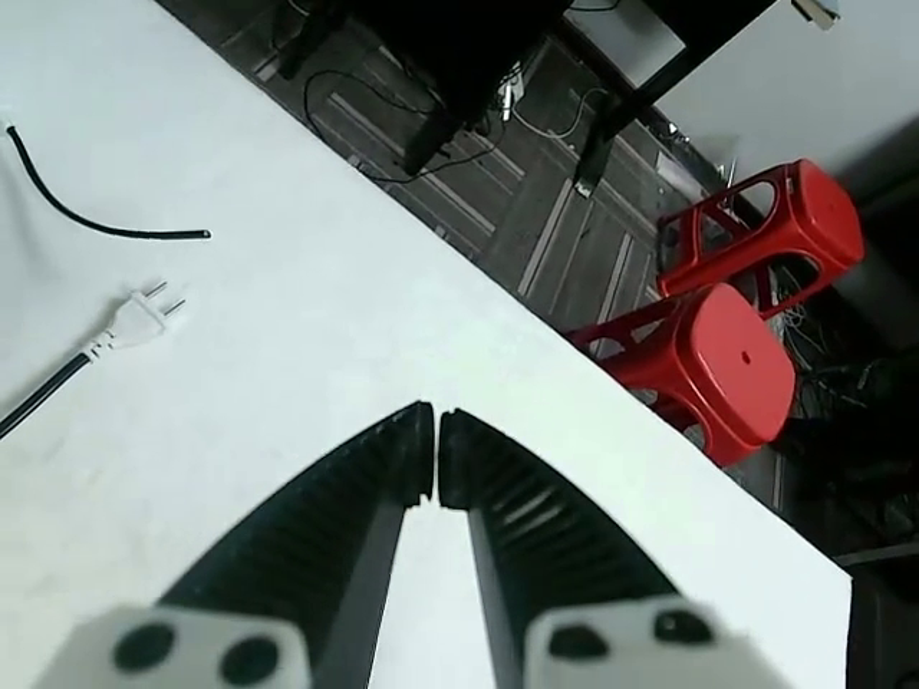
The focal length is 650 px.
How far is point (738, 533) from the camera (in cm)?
51.0
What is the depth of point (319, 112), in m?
1.477
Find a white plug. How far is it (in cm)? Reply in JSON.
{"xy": [138, 322], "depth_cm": 32.2}
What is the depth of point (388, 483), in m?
0.110
